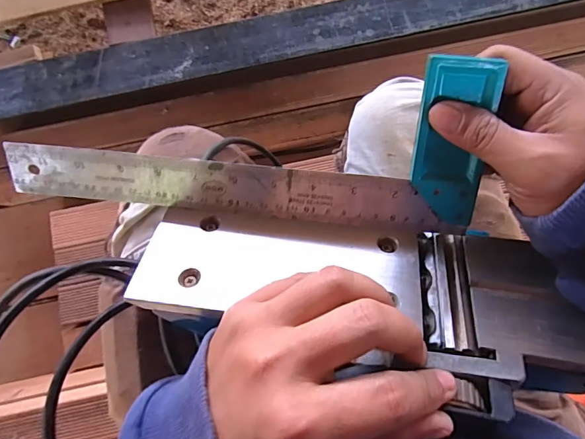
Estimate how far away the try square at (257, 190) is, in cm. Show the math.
Edges: (3, 143), (482, 178)
Actual size ≈ 28.8 cm
Size in pixels = √((482 - 3)² + (178 - 143)²) = 480 px
Focal length ≈ 420 px
Distance from the camera = focal length × actual size / size in pixels = 420 × 28.8 / 480 = 25.2 cm
